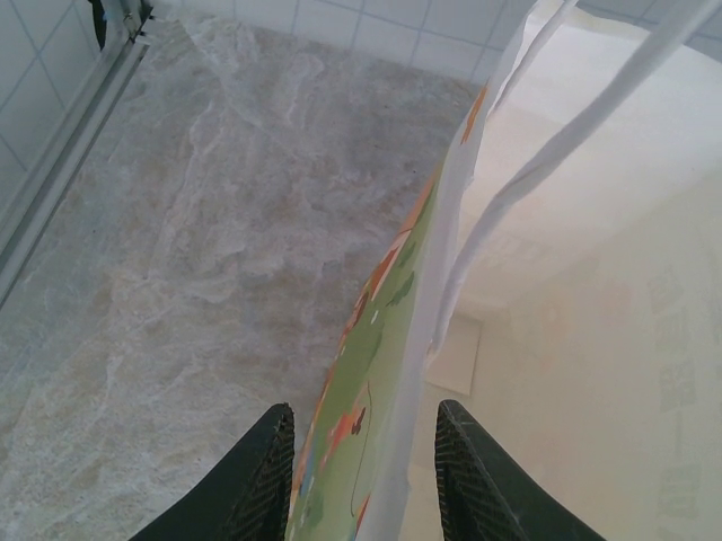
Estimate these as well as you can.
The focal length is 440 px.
* **depth to the spot at pixel (637,65) (cm):** 16.2
* **the spot at pixel (470,25) compared to the spot at pixel (245,498), nearer:** spot at pixel (245,498)
* **depth to the spot at pixel (663,237) (cm):** 20.6
* **the spot at pixel (454,187) depth estimate (cm):** 11.7
